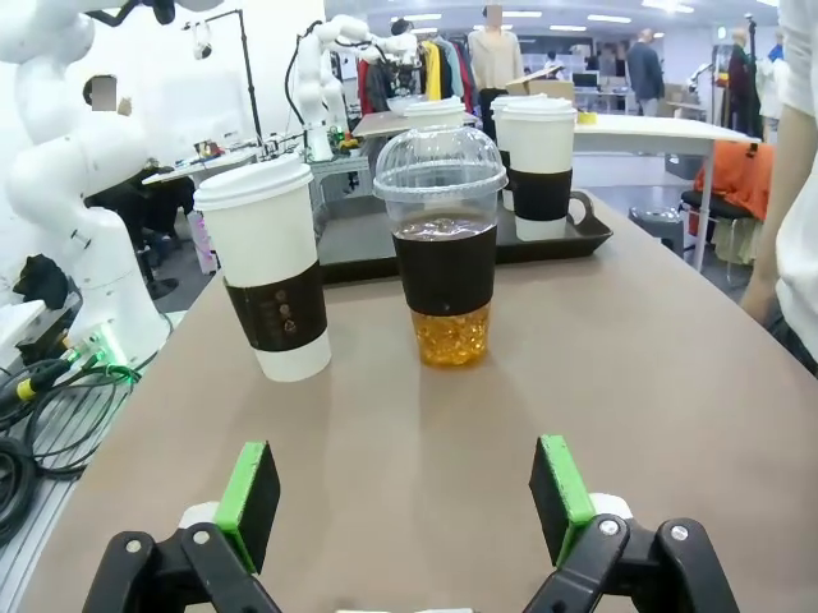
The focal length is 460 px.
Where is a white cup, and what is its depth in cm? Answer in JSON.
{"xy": [271, 268], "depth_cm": 31.0}
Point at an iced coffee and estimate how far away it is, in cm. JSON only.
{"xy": [441, 244], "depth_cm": 29.5}
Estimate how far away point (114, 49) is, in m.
2.71
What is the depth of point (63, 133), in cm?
53.4
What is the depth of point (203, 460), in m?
0.29
